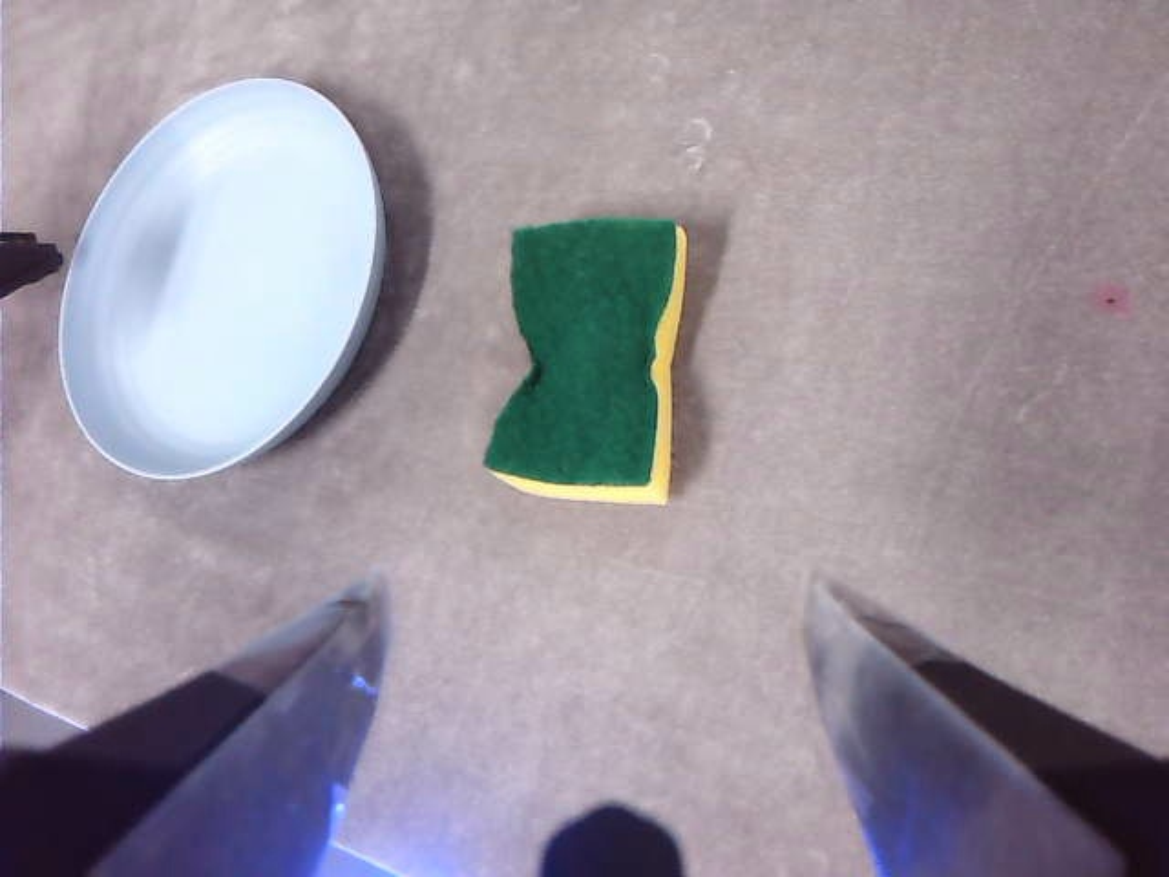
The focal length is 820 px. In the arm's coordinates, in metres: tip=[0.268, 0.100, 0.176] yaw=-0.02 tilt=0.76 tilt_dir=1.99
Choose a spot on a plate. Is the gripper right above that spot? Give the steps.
Plate: pixel (220, 274)
Going straight down, the gripper lands at: (778, 649)
Gap right in the picture: about -0.274 m
Gap up in the picture: about 0.188 m
Picture right, in the arm's axes = (cos(yaw), sin(yaw)) = (cos(-0.02), sin(-0.02)) = (1.000, -0.020)
Picture up, in the arm's axes = (-sin(yaw), cos(yaw)) = (0.020, 1.000)
Move = gap right * picture right + gap up * picture up = -0.274 * (1.000, -0.020) + 0.188 * (0.020, 1.000) = (-0.270, 0.193) m
New position = tip + move = (0.268, 0.100) + (-0.270, 0.193) = (-0.002, 0.293) m
Length of the move = sqrt((-0.270)^2 + 0.193^2) = 0.332 m
Lined up (within 0.02 m)? 0.332 >= 0.02, so no
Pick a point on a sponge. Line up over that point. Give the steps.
Sponge: pixel (589, 359)
Going straight down, the gripper lands at: (778, 649)
Gap right in the picture: about -0.056 m
Gap up in the picture: about 0.100 m
Picture right, in the arm's axes = (cos(yaw), sin(yaw)) = (cos(-0.02), sin(-0.02)) = (1.000, -0.020)
Picture up, in the arm's axes = (-sin(yaw), cos(yaw)) = (0.020, 1.000)
Move = gap right * picture right + gap up * picture up = -0.056 * (1.000, -0.020) + 0.100 * (0.020, 1.000) = (-0.054, 0.101) m
New position = tip + move = (0.268, 0.100) + (-0.054, 0.101) = (0.214, 0.201) m
Length of the move = sqrt((-0.054)^2 + 0.101^2) = 0.115 m
Lined up already (within 0.02 m)? 0.115 >= 0.02, so no
